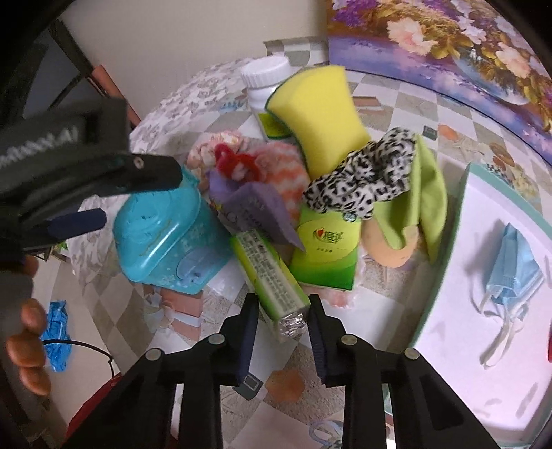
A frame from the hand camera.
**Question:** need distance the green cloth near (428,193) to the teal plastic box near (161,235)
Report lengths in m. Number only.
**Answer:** 0.198

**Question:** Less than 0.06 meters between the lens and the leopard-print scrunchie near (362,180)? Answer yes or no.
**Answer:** No.

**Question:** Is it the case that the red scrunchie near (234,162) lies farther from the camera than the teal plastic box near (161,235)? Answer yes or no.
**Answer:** Yes.

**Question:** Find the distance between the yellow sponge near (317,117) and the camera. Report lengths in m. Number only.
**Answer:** 0.136

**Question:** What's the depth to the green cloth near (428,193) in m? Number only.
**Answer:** 0.137

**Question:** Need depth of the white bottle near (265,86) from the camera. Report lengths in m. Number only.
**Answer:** 0.159

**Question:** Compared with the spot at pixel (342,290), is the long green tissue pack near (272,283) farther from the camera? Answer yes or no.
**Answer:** No.

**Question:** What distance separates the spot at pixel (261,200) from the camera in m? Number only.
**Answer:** 0.124

